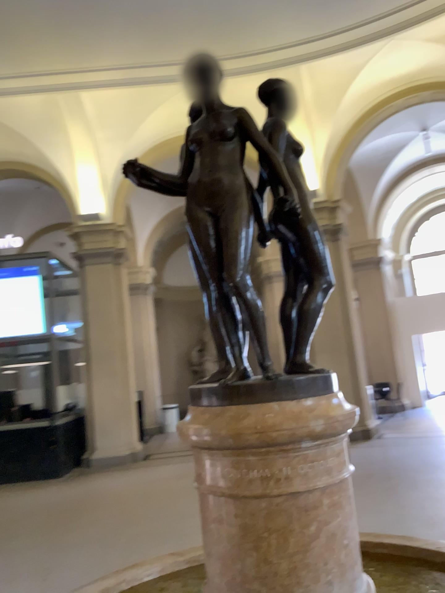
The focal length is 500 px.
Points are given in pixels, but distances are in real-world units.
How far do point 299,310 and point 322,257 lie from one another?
0.58ft

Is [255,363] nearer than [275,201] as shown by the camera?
Yes

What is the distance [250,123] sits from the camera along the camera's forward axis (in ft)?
4.84

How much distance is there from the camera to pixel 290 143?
1.55 metres

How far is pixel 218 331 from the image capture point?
60.3 inches

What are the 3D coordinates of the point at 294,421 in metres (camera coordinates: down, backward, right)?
(0.32, -1.27, 0.18)

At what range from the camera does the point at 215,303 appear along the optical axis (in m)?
1.51

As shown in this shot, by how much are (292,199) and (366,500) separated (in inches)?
78.8

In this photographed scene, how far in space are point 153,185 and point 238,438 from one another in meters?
0.80

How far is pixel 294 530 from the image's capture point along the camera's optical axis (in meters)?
1.25

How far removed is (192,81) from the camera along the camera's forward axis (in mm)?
1484

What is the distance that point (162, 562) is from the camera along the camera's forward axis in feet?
7.32

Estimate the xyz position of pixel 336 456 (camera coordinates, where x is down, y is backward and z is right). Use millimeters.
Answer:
(438, -1352, 306)

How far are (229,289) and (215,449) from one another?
1.42 feet

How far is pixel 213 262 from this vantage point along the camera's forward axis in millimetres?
1427

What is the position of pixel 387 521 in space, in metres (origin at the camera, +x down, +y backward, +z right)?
(1.07, -2.36, 0.77)

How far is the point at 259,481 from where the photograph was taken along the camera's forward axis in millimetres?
1278

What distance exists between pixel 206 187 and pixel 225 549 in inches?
38.6

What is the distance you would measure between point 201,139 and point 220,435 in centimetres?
84
